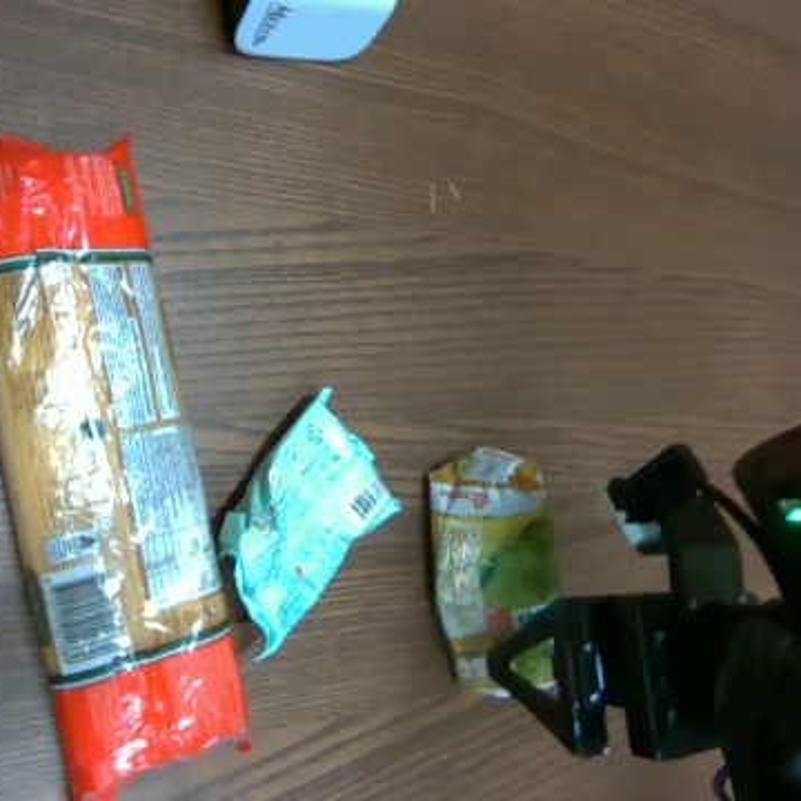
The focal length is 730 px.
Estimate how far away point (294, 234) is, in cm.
41.7
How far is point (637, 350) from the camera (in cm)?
55.3
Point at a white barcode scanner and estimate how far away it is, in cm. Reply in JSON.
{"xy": [270, 41], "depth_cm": 40.5}
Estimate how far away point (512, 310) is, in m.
0.49
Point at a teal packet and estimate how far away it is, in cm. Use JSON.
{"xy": [319, 501], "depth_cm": 37.5}
